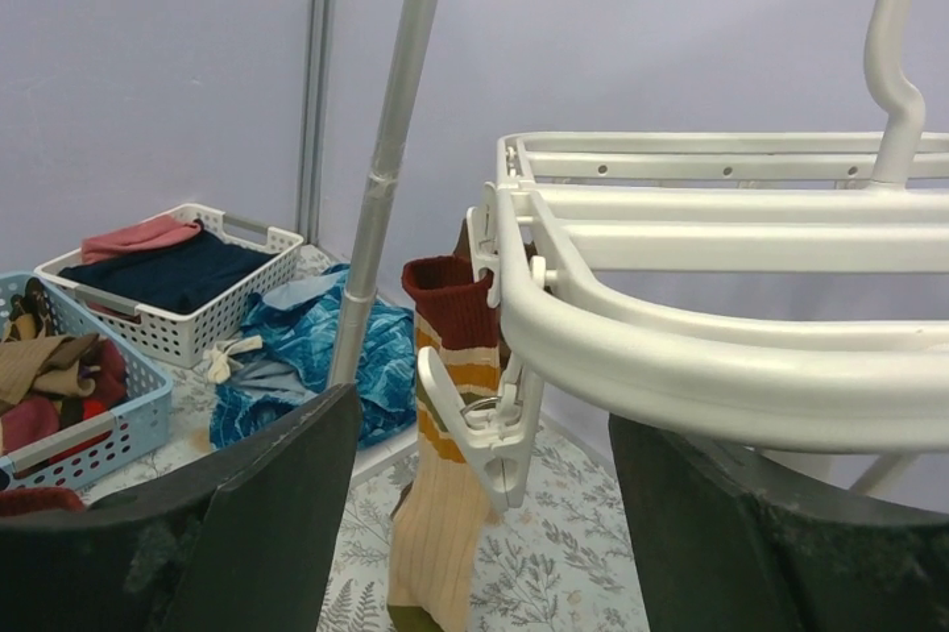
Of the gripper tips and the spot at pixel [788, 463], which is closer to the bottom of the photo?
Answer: The spot at pixel [788, 463].
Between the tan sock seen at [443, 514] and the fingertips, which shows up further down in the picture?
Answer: The tan sock seen at [443, 514].
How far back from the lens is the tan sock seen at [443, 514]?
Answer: 15.6 inches.
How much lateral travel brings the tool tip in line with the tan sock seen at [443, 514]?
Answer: 1.1 inches to the left.
